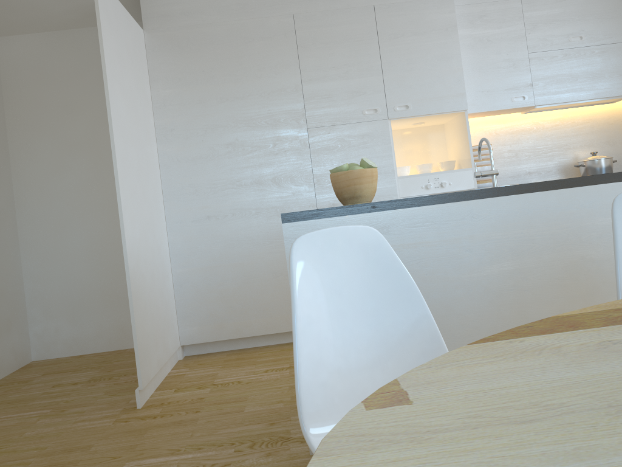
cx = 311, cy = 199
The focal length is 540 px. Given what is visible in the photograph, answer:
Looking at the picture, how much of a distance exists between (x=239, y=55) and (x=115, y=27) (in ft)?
3.17

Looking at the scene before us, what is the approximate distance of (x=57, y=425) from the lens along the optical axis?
279cm

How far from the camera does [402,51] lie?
3.98 meters

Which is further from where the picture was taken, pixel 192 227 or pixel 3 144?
pixel 3 144

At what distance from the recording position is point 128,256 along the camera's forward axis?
2.94m

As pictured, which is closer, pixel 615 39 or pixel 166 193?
pixel 166 193

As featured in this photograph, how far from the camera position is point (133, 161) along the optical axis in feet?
10.7

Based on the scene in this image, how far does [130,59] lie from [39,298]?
2249 millimetres

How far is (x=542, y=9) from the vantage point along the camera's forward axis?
422cm

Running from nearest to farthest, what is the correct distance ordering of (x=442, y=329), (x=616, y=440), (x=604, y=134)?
1. (x=616, y=440)
2. (x=442, y=329)
3. (x=604, y=134)

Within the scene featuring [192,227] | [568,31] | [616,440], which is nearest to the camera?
[616,440]

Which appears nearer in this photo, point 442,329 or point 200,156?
point 442,329

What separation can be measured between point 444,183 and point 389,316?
2.85m

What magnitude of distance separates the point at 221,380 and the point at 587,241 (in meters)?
2.18

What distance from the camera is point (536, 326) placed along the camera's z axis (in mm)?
823

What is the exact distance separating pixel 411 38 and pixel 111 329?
10.9 ft

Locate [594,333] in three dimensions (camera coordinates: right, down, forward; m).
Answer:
(0.40, 0.19, 0.75)

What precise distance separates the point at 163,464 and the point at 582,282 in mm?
1842

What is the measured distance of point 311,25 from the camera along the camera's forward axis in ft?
13.0

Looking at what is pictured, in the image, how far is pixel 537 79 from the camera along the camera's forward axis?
4.21 meters

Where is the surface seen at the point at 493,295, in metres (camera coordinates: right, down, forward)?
(0.73, 0.38, 2.14)

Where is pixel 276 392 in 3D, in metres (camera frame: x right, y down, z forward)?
(-0.19, 1.04, 2.90)

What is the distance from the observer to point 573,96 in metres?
4.21
